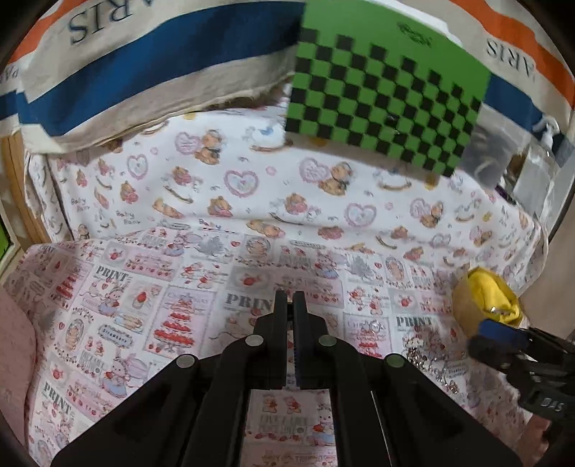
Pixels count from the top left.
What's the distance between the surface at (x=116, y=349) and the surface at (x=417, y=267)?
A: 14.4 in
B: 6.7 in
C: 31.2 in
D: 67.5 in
A

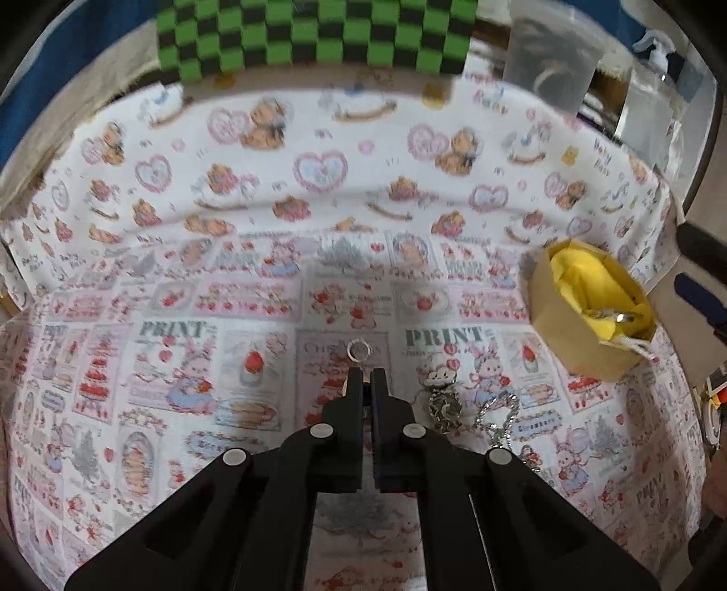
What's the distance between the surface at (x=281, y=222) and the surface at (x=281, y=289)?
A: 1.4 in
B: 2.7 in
B

